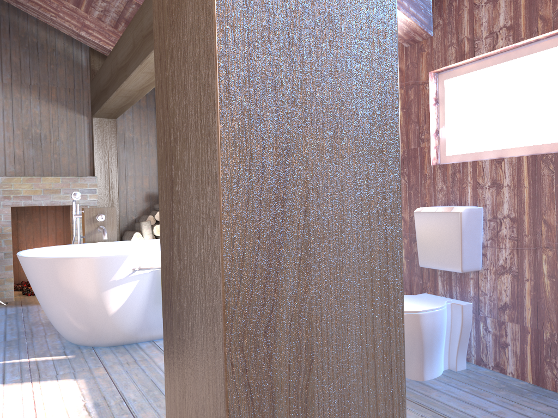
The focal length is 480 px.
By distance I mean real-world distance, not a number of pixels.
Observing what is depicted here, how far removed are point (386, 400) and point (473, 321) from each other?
7.86 feet

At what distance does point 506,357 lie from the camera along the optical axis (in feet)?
8.50

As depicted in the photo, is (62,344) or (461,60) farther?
(62,344)

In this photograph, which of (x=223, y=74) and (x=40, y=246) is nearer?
(x=223, y=74)

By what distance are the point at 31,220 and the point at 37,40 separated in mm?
2328

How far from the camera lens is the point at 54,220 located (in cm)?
647

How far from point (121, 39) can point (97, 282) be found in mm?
2112

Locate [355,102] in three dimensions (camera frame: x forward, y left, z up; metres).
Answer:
(0.60, -0.10, 0.13)

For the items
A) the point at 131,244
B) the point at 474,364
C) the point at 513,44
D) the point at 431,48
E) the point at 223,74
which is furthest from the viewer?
the point at 131,244

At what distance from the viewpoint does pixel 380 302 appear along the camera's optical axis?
619 mm

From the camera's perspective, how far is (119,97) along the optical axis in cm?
451

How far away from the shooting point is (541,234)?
2396 mm

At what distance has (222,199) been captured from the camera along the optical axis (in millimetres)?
516

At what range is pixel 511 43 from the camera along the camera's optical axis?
250 centimetres

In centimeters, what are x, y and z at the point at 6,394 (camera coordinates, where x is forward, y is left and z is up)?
(251, 142, -97)

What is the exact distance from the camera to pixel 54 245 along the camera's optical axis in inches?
255

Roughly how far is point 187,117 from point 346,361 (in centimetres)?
36

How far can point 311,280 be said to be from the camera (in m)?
0.57

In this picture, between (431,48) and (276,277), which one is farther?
(431,48)

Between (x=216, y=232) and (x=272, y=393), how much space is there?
0.63 ft

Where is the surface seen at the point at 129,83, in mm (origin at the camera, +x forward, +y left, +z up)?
(4013, 1242, 1043)

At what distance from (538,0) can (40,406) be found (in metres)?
3.14

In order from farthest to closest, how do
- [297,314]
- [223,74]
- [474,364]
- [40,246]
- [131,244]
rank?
[40,246]
[131,244]
[474,364]
[297,314]
[223,74]
